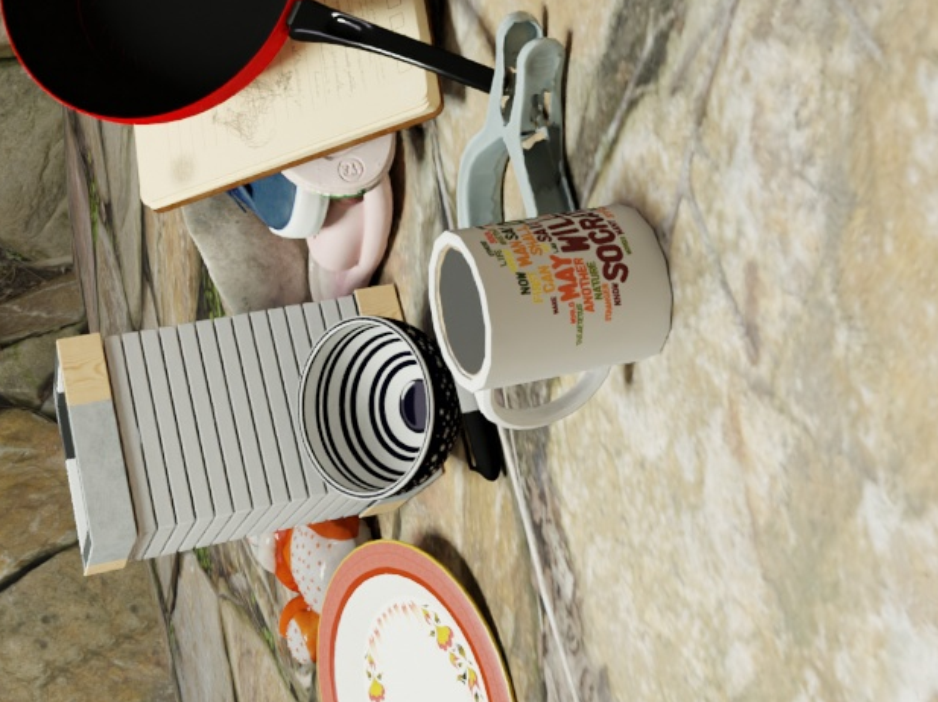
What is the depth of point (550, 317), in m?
0.622
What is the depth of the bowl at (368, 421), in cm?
93.4
